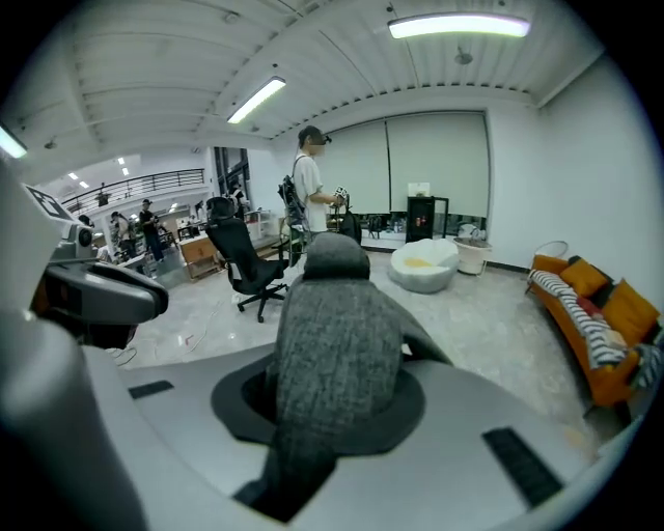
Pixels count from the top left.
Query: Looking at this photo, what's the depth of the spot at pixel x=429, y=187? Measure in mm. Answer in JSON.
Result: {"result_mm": 1810}
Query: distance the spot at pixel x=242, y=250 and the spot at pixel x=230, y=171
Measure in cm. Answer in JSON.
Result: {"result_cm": 632.8}
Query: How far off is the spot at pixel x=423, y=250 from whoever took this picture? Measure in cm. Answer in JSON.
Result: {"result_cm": 182.3}
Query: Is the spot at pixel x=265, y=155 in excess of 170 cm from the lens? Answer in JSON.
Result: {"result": true}
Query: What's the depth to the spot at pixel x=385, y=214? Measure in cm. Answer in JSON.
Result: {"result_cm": 268.5}
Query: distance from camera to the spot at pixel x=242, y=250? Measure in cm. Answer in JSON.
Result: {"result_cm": 108.9}
